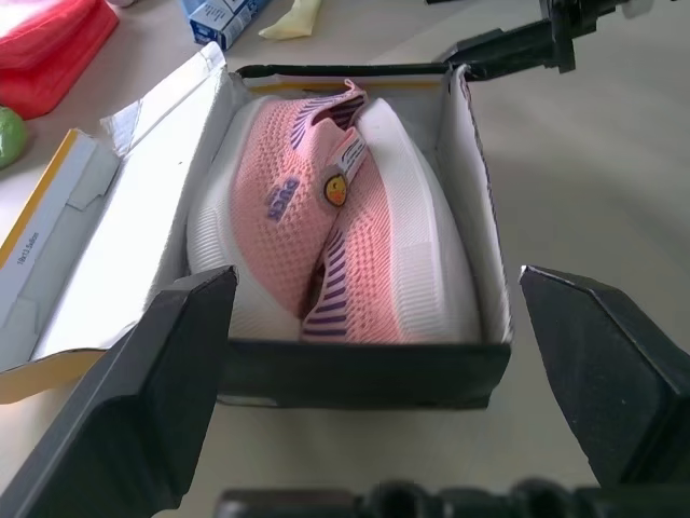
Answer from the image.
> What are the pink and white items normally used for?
Wearing on the feet
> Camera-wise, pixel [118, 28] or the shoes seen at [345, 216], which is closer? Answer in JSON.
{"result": "shoes seen at [345, 216]"}
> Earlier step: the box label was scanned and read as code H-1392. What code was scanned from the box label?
H-1392
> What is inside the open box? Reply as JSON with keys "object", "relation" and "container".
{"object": "pair of pink and white shoes", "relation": "in", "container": "open box"}
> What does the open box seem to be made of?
Cardboard
